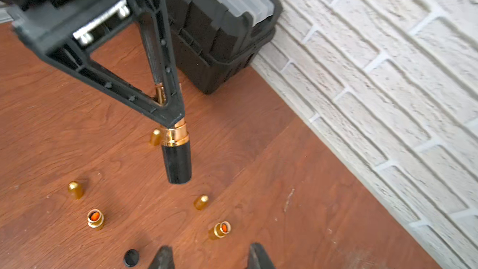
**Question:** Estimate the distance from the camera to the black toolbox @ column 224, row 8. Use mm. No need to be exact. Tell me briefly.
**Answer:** The depth is 417 millimeters.

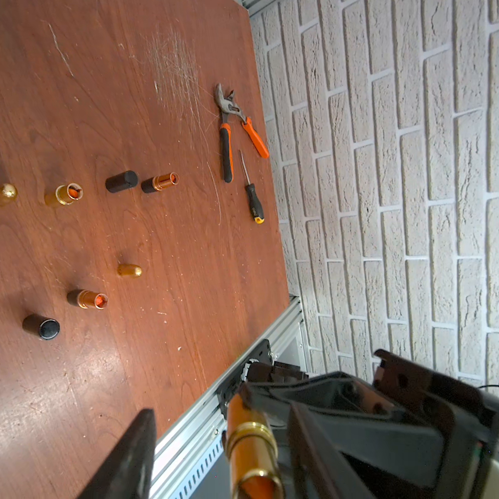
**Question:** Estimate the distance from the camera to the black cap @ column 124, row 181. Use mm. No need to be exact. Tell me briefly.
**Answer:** The depth is 355 millimeters.

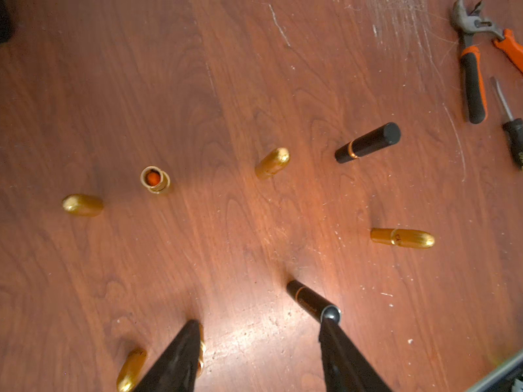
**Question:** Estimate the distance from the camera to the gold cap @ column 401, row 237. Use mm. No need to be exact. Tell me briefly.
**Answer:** The depth is 249 millimeters.

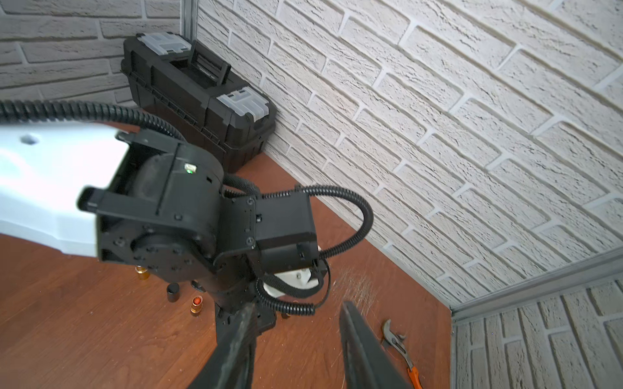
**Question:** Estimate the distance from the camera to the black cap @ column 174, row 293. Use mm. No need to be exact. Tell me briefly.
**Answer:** The depth is 394 millimeters.

